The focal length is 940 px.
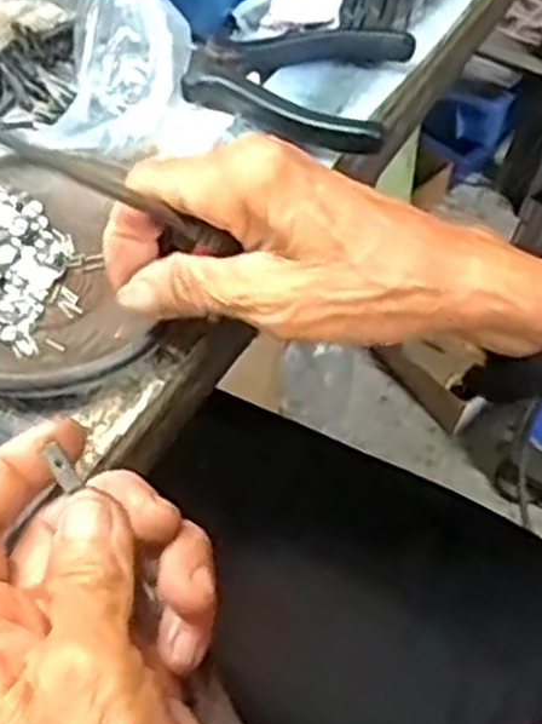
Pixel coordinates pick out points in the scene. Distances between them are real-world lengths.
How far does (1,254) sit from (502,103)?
1007 mm

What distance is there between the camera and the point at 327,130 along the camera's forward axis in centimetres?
38.8

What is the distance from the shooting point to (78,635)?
0.671ft

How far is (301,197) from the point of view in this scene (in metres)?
0.270

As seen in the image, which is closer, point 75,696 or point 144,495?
point 75,696

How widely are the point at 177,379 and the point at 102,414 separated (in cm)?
3.2

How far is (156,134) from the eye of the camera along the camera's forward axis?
40.1 cm

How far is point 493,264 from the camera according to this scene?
11.31 inches

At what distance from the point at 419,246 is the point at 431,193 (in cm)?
103.0

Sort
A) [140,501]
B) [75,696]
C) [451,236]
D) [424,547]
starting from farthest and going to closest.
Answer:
1. [424,547]
2. [451,236]
3. [140,501]
4. [75,696]

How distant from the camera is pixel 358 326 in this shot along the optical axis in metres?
0.279

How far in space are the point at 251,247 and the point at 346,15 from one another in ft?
0.720

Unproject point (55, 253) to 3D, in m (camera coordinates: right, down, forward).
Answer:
(-0.084, -0.042, 0.362)

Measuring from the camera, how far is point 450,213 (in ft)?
4.254

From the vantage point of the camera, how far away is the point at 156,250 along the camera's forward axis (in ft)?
0.985

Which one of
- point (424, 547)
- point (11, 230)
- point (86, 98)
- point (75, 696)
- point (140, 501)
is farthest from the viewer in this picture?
point (424, 547)

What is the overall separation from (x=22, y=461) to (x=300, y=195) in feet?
0.353

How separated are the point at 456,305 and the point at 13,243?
176 mm

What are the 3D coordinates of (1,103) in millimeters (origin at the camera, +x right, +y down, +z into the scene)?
(-120, -115, 409)

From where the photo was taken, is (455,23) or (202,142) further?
(455,23)

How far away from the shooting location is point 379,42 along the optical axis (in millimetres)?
427

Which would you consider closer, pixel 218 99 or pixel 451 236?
pixel 451 236

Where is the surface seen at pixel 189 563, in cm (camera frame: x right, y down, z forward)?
(-2.1, 5.2, 24.3)
